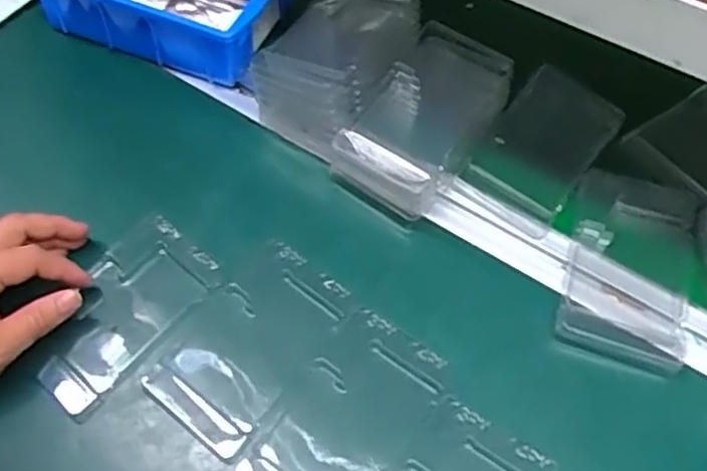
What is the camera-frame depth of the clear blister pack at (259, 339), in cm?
43.7
